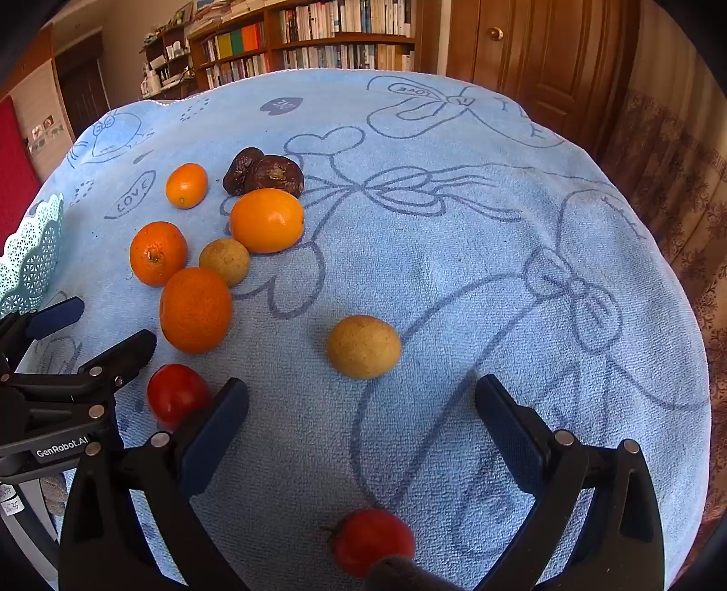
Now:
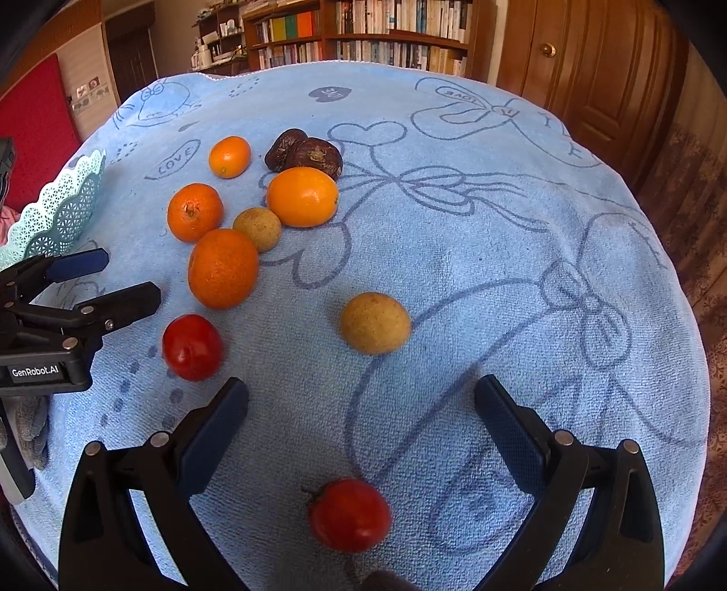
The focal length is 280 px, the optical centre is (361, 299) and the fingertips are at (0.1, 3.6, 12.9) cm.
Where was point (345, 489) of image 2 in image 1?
[363, 520]
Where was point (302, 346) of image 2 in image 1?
[292, 381]
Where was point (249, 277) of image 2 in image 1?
[224, 316]
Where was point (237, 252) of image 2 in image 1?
[207, 292]
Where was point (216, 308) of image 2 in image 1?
[194, 353]
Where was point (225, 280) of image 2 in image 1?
[199, 325]
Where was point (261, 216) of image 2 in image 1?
[226, 248]
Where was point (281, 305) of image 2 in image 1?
[262, 340]
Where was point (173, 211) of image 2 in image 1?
[136, 258]
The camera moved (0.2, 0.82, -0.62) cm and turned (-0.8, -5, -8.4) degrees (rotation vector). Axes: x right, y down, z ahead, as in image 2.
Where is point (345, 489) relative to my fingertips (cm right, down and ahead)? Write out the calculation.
Match in image 1: (363, 520)
Lens distortion: too large to triangulate
Estimated depth: about 7.7 cm
Right of the camera: about -0.5 cm
Down from the camera: about 6.3 cm
From the fingertips = (right, down, depth) - fingertips = (-0.5, 6.3, 7.7) - (0.1, 3.6, 12.9) = (-0.6, 2.7, -5.2) cm
Between the fingers? no
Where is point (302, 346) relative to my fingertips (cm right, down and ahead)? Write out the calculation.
Match in image 1: (292, 381)
Lens distortion: too large to triangulate
Estimated depth: about 12.1 cm
Right of the camera = (x - centre x) * depth / focal length = (302 - 361) * 12.1 / 280 = -2.5 cm
Down from the camera = (y - centre y) * depth / focal length = (346 - 299) * 12.1 / 280 = 2.0 cm
From the fingertips = (right, down, depth) - fingertips = (-2.5, 2.0, 12.1) - (0.1, 3.6, 12.9) = (-2.6, -1.6, -0.8) cm
Between the fingers? maybe
